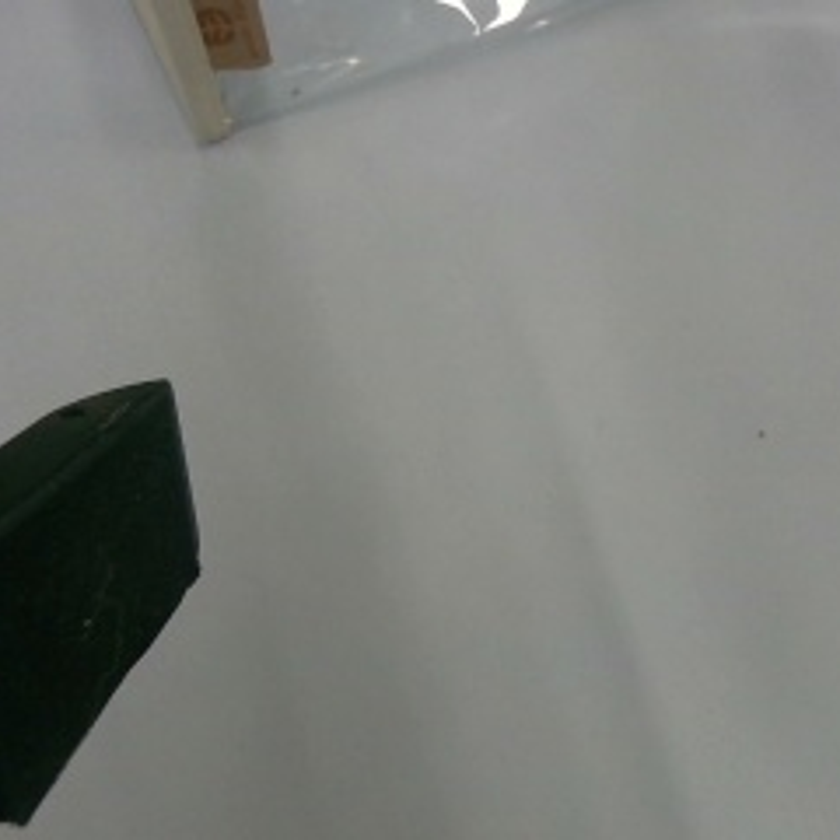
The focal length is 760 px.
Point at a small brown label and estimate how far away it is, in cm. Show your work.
Position in the image: (239, 50)
Edge pixels: (204, 35), (264, 35)
Span in the image = 264 - 204 = 60 px
True span ≈ 1.6 cm
Distance from the camera = focal length · true span / span in the image = 760 · 1.6 / 60 = 20.3 cm
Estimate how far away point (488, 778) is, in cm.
22.1
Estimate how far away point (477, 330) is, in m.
0.242
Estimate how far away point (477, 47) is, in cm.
25.7
